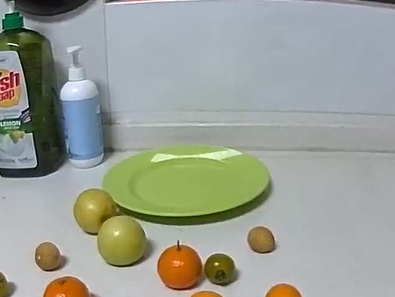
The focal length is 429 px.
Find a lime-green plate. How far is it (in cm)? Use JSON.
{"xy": [187, 187], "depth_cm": 56.6}
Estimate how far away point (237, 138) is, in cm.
70.2
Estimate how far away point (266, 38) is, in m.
0.646
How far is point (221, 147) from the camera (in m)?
0.652
